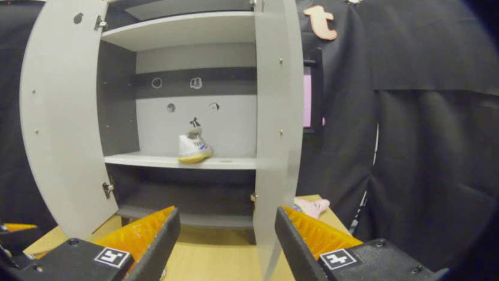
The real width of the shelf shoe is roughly 8.0 centimeters.
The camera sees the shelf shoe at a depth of 45.3 centimeters.
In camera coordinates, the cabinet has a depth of 65.0 centimeters.
